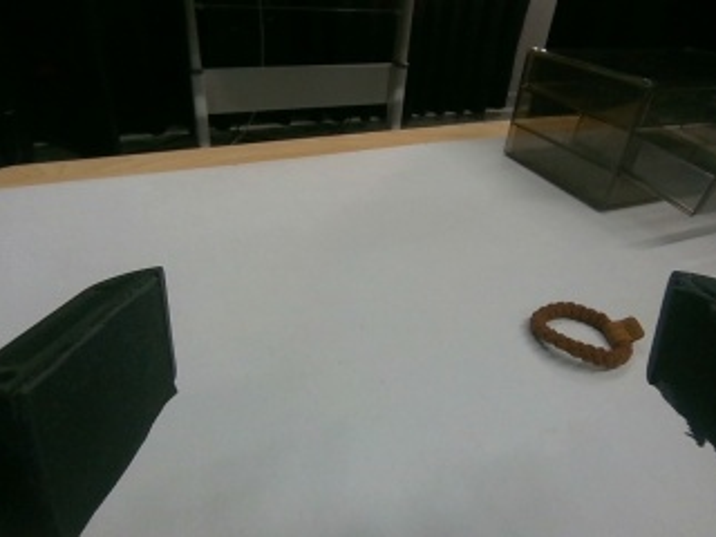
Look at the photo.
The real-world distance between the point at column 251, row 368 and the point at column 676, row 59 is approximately 18.8 inches.
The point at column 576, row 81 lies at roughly 15.8 inches from the camera.
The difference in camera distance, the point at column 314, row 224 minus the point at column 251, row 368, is 4.7 inches.
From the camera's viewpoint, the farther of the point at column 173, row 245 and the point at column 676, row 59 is the point at column 676, row 59.
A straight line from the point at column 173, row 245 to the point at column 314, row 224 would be 3.8 inches long.
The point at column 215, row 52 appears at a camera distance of 72.8 inches.
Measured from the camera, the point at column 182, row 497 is 7.1 inches away.
